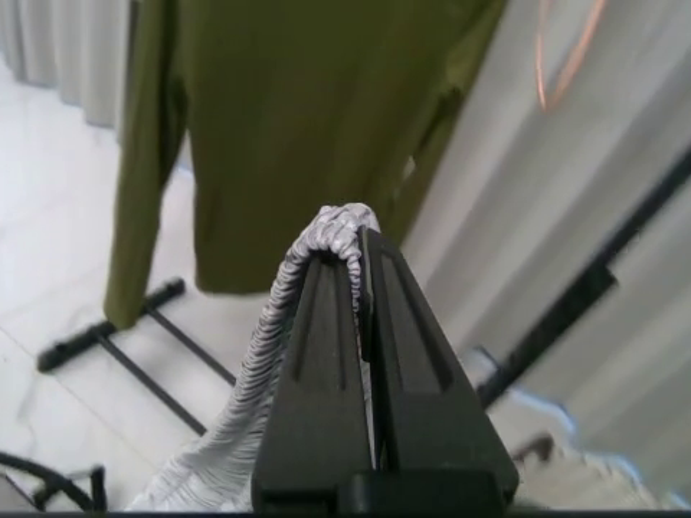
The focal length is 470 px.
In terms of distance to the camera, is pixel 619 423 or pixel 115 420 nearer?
pixel 115 420

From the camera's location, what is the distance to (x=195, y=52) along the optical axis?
0.511 m

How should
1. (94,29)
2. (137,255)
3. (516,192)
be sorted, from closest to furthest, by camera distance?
(137,255)
(516,192)
(94,29)

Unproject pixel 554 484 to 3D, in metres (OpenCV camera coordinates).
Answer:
(0.315, 0.340, 0.721)

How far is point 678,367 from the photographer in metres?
1.125

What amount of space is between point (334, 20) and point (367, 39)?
0.162 feet

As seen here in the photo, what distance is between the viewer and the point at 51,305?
1.083m

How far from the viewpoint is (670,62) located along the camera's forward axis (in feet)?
2.994

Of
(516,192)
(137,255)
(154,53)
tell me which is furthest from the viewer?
(516,192)

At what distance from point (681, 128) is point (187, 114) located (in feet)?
3.117

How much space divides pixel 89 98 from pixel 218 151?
1399mm

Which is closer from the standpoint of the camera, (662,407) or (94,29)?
(662,407)

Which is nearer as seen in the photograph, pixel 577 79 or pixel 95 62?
pixel 577 79

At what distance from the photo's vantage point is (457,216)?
4.022 feet

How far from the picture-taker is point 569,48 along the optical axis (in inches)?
38.52

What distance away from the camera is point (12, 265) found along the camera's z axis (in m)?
1.135

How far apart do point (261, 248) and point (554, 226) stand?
2.388 ft

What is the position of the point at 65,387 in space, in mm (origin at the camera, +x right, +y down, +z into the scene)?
(-596, 275, 950)

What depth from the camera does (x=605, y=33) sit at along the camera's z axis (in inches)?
37.51

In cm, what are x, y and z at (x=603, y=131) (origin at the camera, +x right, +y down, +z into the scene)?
(53.9, -26.7, 100.9)

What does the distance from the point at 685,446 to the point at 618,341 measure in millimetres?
307

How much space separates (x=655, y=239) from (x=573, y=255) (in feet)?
0.540

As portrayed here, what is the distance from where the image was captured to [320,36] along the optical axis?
0.546 meters
